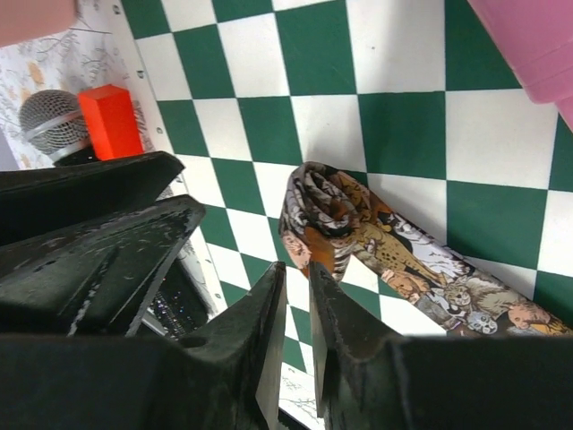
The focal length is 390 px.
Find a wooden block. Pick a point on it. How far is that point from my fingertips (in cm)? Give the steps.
Where the fingertips would meet: pixel (297, 267), depth ≈ 14.9 cm
Wooden block: pixel (104, 100), depth ≈ 25.5 cm
Forward = object depth - fingertip depth = 25.5 - 14.9 = 10.6 cm
Right of the fingertips ≈ -12.9 cm
Down from the fingertips ≈ -9.7 cm
Total distance = √(forward² + right² + down²) = √(10.6² + (-12.9)² + (-9.7)²) = 19.3 cm
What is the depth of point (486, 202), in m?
0.157
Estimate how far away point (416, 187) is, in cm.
17.3
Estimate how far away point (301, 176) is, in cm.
18.1
